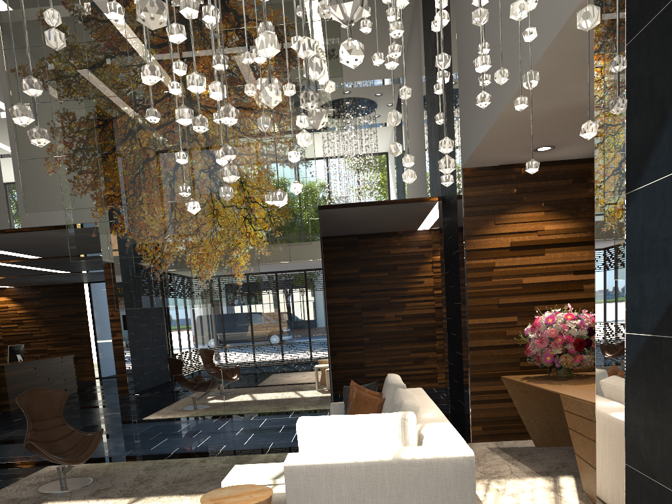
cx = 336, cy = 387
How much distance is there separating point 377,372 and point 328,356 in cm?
304

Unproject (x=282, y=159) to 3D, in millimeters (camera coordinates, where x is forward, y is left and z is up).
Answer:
(6104, 577, 2468)

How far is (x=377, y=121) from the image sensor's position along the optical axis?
271 inches

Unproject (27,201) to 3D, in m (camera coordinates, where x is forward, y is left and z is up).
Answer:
(6.28, 3.42, 2.06)

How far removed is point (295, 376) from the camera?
24.1ft

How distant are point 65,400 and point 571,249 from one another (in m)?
5.26

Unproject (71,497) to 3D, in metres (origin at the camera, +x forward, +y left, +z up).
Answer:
(4.98, 2.32, -0.97)

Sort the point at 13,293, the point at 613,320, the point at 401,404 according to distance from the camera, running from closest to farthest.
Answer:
the point at 613,320 < the point at 401,404 < the point at 13,293

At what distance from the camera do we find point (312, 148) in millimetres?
6957

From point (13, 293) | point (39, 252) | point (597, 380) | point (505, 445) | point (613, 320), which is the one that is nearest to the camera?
point (613, 320)

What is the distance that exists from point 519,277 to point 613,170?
135 inches

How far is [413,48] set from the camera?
266 inches

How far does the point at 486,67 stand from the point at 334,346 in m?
8.74

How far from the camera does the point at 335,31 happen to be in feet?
19.4

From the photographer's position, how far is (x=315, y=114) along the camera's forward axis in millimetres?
1115

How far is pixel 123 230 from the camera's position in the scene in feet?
20.6

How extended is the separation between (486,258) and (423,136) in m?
2.15

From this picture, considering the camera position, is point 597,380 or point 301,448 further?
point 301,448

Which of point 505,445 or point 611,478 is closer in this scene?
point 611,478

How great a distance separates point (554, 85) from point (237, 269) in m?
4.49

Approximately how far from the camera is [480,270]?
5.74 m

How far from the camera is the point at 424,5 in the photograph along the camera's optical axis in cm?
669

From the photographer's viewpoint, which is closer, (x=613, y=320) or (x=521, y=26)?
(x=613, y=320)
